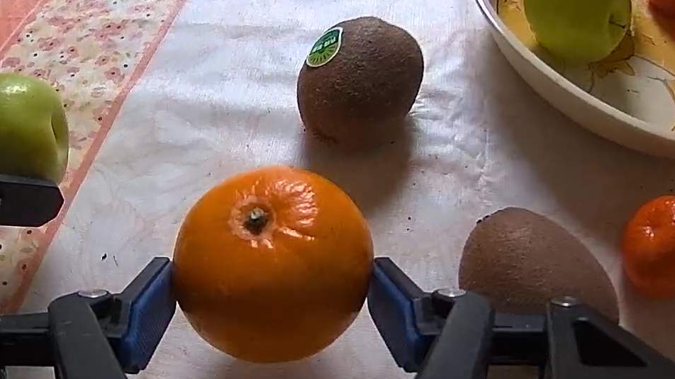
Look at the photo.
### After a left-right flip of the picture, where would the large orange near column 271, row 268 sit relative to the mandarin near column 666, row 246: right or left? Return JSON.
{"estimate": "right"}

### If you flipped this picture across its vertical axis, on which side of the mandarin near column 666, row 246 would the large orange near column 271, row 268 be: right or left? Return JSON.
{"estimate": "right"}

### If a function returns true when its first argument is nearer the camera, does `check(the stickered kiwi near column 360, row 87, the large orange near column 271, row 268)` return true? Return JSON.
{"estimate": "no"}

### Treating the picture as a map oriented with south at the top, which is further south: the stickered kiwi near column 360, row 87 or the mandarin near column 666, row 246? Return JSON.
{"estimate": "the stickered kiwi"}

